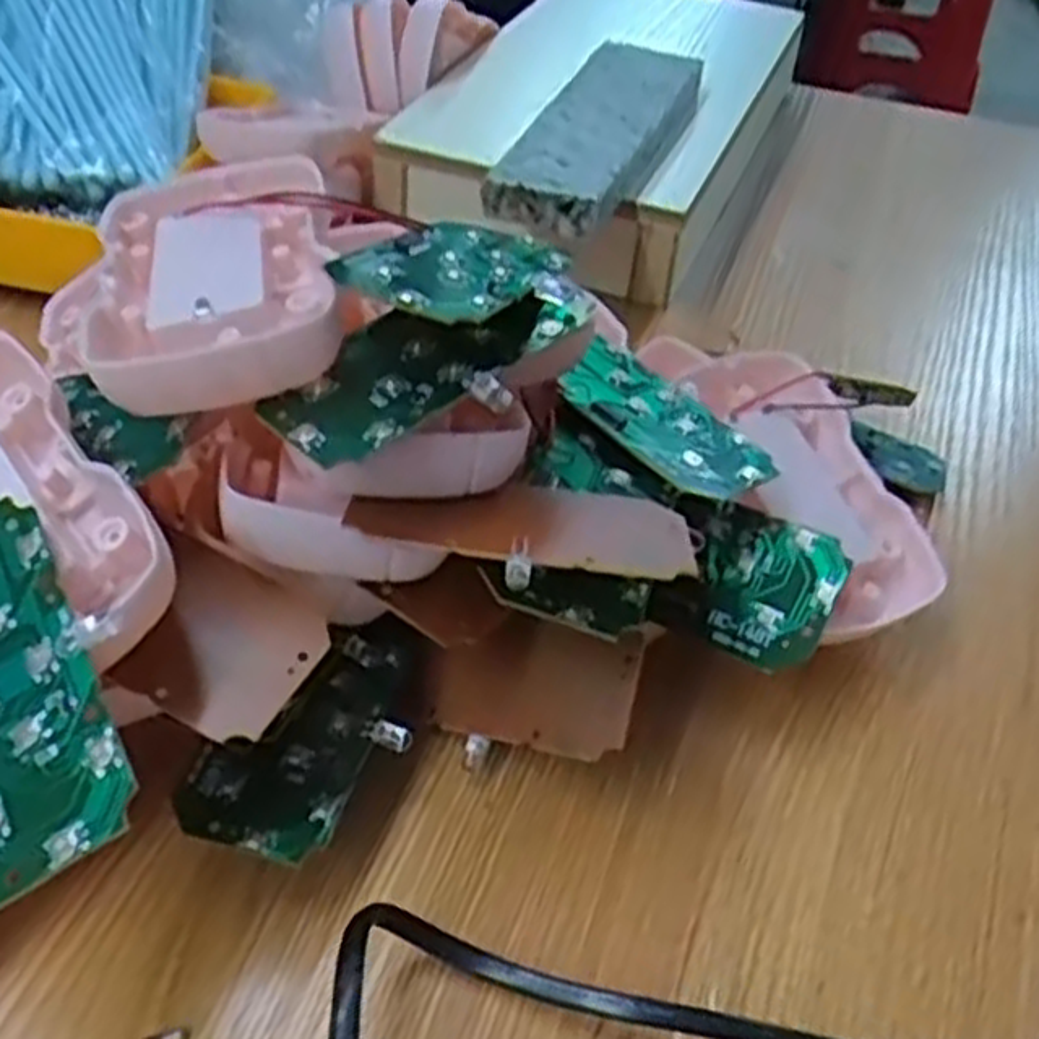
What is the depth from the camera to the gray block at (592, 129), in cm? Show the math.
Edges: (677, 55), (525, 227)
Actual size across the view ≈ 9.2 cm
Apparent size = √((677 - 525)² + (227 - 55)²) = 230 px
Focal length ≈ 1100 px
Depth = focal length × actual size / apparent size = 1100 × 9.2 / 230 = 44.0 cm
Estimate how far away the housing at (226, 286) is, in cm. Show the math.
Edges: (78, 326), (341, 328)
Actual size across the view ≈ 6.1 cm
Apparent size = √((341 - 78)² + (328 - 326)²) = 263 px
Depth = focal length × actual size / apparent size = 1100 × 6.1 / 263 = 25.5 cm
